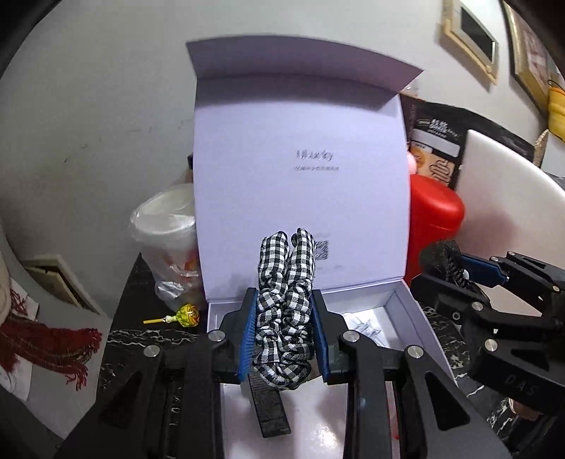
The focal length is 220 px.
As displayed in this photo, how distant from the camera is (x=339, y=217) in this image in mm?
200

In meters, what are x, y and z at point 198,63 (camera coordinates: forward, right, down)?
(0.134, -0.073, -0.155)

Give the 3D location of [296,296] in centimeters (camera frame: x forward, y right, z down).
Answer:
(10.7, 0.8, 2.9)

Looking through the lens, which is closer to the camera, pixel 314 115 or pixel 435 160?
pixel 314 115

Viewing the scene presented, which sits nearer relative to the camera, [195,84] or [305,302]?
[305,302]

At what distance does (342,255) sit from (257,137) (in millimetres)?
138

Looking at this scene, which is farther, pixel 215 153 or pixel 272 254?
pixel 215 153

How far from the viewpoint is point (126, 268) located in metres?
0.468

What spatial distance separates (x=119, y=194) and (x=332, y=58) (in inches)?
17.30

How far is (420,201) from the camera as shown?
7.94 inches

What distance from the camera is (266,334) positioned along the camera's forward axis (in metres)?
0.095

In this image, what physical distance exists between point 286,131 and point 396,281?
0.202 m

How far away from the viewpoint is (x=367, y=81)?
0.567 feet

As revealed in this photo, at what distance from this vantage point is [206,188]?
7.08 inches

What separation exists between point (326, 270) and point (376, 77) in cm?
21.2

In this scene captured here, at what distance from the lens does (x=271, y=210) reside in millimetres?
191

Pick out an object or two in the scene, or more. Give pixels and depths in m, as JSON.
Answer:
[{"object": "open lilac box", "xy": [406, 307], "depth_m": 0.215}, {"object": "black-and-white checked scrunchie", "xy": [285, 311], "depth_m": 0.103}, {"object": "bagged cup", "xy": [166, 240], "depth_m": 0.179}, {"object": "dark flat strap", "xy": [268, 406], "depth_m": 0.151}]

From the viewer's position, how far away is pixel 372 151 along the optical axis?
0.633 ft
